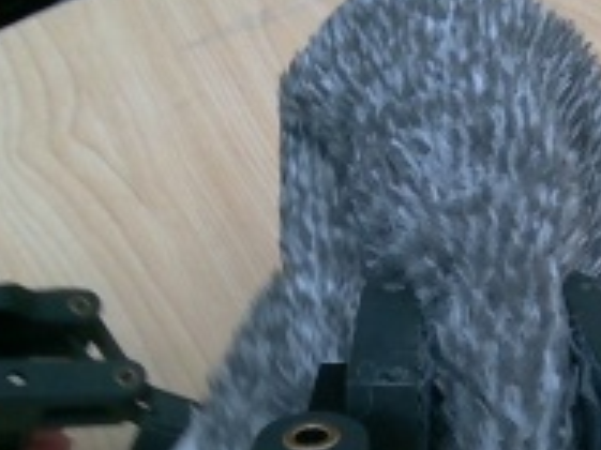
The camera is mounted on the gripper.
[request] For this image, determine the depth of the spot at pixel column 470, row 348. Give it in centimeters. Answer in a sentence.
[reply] Measured from the camera, the spot at pixel column 470, row 348 is 8 cm away.
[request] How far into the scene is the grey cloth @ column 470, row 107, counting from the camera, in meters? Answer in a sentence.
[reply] The grey cloth @ column 470, row 107 appears at a camera distance of 0.12 m.
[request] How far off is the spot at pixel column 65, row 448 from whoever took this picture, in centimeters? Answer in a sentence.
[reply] From the viewpoint of this photo, the spot at pixel column 65, row 448 is 21 cm away.
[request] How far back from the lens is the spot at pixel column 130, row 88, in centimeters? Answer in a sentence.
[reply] Looking through the camera, the spot at pixel column 130, row 88 is about 36 cm away.
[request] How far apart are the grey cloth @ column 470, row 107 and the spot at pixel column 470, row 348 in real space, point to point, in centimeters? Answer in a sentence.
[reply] The distance from the grey cloth @ column 470, row 107 to the spot at pixel column 470, row 348 is 5 cm.
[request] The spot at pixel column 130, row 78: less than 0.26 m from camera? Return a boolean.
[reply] False
